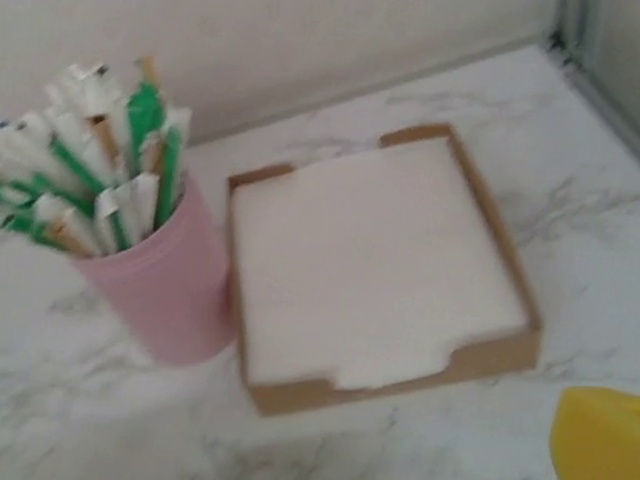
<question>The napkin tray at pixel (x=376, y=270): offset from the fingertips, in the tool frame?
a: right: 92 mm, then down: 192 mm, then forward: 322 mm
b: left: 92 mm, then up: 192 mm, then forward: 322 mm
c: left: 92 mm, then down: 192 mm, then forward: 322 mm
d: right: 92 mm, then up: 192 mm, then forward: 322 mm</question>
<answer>a</answer>
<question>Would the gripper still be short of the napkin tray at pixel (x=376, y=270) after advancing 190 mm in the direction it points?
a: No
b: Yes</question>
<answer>b</answer>
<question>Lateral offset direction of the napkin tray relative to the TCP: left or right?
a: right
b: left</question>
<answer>a</answer>
